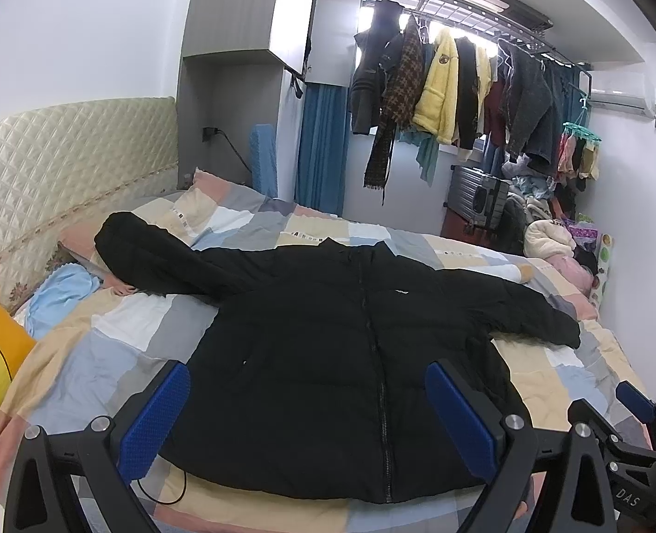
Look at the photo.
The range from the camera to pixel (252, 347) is 44.6 cm.
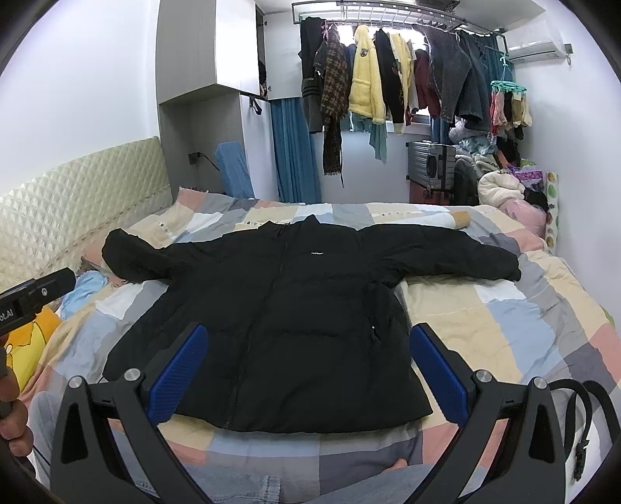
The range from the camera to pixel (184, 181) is 150.0 cm.
